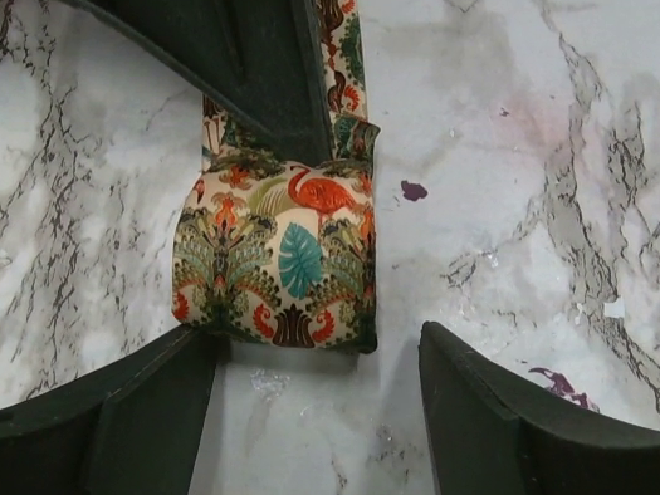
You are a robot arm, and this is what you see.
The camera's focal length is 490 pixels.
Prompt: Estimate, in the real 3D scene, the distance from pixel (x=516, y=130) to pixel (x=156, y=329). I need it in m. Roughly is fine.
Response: 0.14

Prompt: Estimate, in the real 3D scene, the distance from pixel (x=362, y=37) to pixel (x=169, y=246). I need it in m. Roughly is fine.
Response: 0.11

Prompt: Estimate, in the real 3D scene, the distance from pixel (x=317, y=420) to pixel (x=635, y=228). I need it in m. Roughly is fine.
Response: 0.13

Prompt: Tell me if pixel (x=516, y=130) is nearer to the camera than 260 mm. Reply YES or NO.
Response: YES

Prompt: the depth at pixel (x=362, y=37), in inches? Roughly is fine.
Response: 8

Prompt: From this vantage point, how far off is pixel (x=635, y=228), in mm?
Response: 168

